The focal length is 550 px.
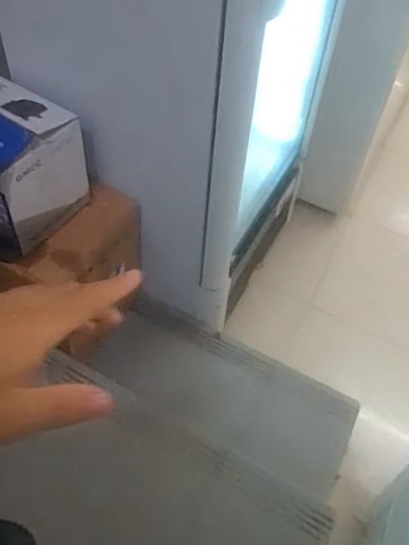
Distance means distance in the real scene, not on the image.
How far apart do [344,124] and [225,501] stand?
107.8cm

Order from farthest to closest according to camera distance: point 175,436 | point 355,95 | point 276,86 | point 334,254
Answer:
point 334,254
point 355,95
point 276,86
point 175,436

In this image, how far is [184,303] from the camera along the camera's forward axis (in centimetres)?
133.3

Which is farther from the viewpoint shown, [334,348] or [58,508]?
[334,348]

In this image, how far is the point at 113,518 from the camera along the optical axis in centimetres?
92.2

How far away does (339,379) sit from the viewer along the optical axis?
5.642 ft

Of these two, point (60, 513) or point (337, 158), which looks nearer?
point (60, 513)

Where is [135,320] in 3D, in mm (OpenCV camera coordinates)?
(-171, 113, 1383)

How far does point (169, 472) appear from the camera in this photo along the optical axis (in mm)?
980

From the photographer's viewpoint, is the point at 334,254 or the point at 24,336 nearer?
the point at 24,336

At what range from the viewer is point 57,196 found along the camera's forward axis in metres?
1.036

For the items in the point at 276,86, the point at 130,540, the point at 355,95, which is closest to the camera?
the point at 130,540

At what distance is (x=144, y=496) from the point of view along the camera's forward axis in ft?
3.113

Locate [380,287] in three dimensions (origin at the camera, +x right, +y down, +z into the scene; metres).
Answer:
(0.549, 0.039, 1.790)

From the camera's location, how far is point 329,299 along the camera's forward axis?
1.836m

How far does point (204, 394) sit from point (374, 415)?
0.657m

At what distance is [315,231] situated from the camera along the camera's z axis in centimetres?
190.5

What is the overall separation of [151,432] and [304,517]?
0.934 ft

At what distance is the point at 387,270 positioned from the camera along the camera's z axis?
1793mm

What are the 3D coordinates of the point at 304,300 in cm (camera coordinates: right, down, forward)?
(32.5, 8.3, 186.4)

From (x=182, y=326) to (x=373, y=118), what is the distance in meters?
0.797

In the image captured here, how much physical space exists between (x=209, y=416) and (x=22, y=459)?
35.6cm

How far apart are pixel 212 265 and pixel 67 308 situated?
0.893 m
